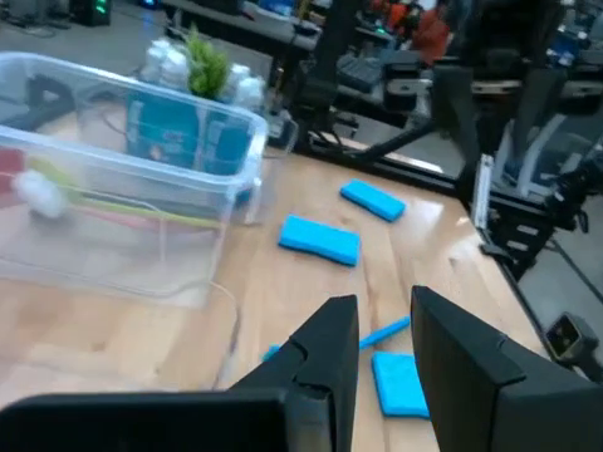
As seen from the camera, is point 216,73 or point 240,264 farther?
point 216,73

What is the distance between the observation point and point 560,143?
2.419 meters

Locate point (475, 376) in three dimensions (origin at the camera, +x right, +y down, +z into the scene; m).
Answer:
(0.028, 0.024, 0.062)

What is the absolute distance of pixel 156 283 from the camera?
1.225ft

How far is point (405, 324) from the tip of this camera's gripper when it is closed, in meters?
0.350

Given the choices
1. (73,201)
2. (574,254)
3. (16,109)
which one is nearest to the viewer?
(73,201)

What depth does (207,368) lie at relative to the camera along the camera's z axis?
34.8 centimetres

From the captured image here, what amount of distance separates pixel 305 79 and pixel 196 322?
19.80 inches

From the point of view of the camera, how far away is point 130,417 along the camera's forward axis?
3.7 centimetres

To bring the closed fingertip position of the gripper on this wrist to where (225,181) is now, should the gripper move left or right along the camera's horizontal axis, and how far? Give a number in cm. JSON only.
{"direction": "left", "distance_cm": 7.6}

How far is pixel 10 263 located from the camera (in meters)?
0.368

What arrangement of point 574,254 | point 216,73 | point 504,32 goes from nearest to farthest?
point 504,32, point 216,73, point 574,254

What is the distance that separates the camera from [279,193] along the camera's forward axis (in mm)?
650

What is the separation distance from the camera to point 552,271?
8.839 ft

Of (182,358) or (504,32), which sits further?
(182,358)

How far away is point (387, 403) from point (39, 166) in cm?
32.4

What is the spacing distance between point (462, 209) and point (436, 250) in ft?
0.716

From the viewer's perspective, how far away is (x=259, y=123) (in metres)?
0.443

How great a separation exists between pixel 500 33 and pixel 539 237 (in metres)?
0.702

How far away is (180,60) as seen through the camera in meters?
0.504

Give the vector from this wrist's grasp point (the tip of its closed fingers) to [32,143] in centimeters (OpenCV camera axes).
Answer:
(-19.7, -7.4, 17.8)

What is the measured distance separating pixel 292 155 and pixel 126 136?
36.1 centimetres

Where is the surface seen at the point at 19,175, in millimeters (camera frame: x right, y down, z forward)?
(-201, -36, 311)

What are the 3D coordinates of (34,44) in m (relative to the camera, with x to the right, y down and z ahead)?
(-2.275, -1.558, 3.730)

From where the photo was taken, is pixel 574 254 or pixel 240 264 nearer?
pixel 240 264

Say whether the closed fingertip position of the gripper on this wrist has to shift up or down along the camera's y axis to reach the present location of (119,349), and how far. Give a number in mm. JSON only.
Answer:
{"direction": "down", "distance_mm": 80}

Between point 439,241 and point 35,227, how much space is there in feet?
1.741
